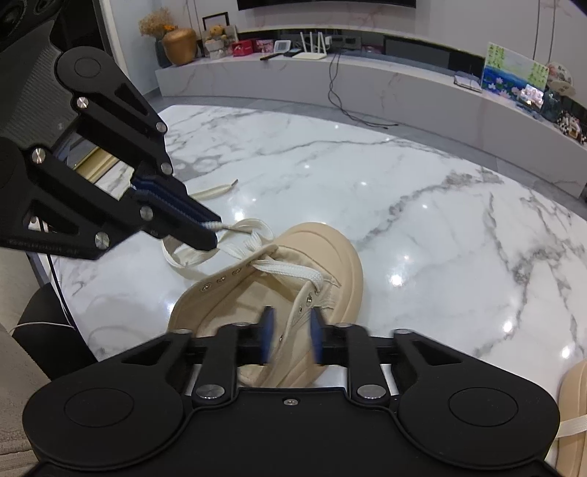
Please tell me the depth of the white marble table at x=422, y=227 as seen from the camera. 327 millimetres.
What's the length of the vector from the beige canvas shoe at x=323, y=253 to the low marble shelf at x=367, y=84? 1457 millimetres.
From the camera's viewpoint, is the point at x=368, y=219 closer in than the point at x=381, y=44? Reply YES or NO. YES.
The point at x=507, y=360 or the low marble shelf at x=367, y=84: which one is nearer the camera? The point at x=507, y=360.
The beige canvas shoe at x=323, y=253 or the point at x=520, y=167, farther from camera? The point at x=520, y=167.
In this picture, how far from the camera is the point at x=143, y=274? 317 millimetres.
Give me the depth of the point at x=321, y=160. 439 millimetres.
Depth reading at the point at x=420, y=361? 66 millimetres.
